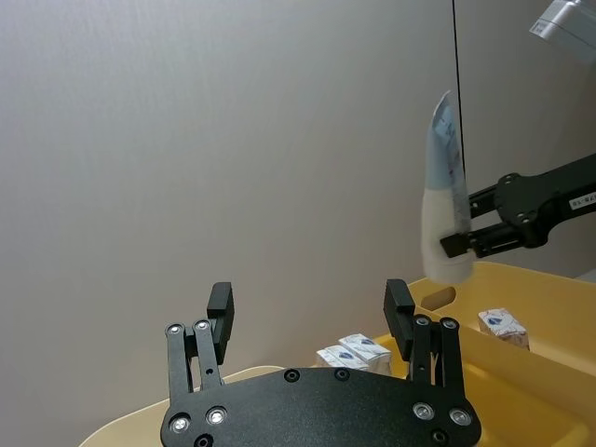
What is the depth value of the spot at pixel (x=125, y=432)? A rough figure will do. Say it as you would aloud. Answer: forty centimetres
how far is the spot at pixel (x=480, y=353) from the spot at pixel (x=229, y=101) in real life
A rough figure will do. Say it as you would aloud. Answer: forty-one centimetres
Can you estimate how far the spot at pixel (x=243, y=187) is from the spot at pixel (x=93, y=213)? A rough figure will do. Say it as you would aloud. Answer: sixteen centimetres
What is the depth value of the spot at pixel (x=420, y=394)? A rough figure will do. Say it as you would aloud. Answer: twelve centimetres
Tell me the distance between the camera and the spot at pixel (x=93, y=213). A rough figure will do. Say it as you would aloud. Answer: thirty-eight centimetres
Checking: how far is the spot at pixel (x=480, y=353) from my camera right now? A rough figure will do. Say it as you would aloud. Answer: forty-one centimetres
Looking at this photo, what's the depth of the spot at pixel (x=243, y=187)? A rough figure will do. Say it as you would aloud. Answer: forty-four centimetres
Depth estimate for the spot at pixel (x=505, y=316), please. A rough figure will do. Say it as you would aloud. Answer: forty-six centimetres
